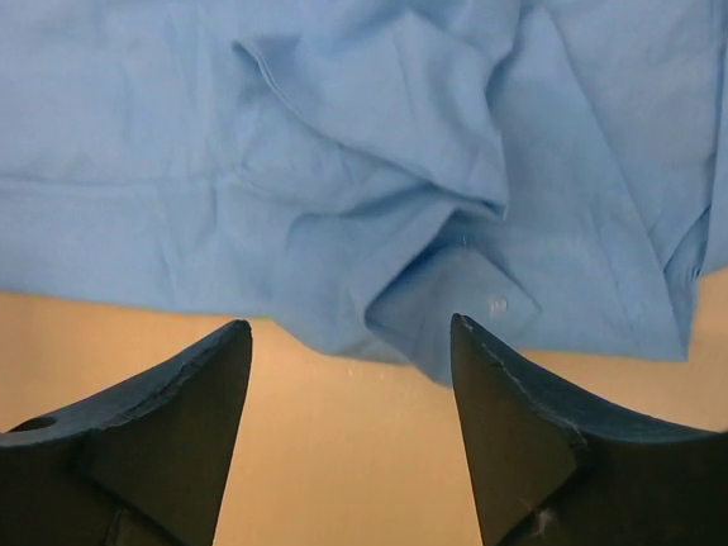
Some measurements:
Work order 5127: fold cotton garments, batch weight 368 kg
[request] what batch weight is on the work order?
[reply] The batch weight is 368 kg.
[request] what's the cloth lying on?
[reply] The cloth is on a plain yellow-orange surface.
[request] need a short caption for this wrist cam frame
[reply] A crumpled piece of fabric lies in front of two dark gripper fingers.
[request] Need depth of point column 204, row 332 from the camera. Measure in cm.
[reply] 33.9cm
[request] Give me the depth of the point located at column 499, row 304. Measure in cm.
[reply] 26.5cm
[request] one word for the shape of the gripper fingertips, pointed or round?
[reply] Pointed
